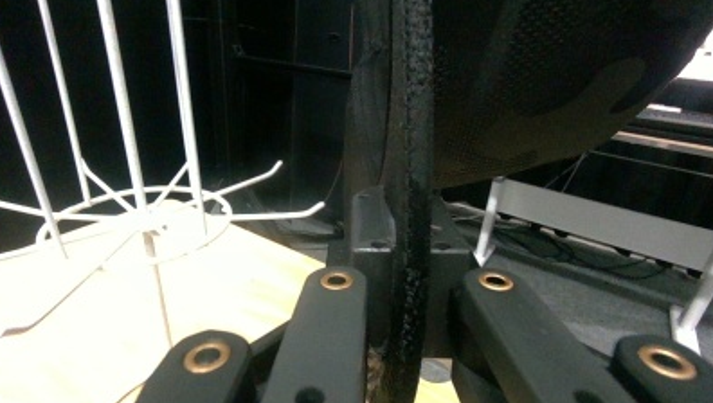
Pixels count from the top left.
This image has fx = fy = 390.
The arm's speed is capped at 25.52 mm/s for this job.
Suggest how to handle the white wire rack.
Gently, without bending its wires.
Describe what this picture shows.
A dark gripper is around a black, textured item with a curved surface, next to a white wire rack on a pale wooden surface.
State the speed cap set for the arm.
The arm's speed is capped at 25.52 mm/s.
How distant is pixel <524, 182> from pixel <469, 283> in cm? Tell me briefly.
About 171.7 cm, straight-line.
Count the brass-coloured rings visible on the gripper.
Four rings.
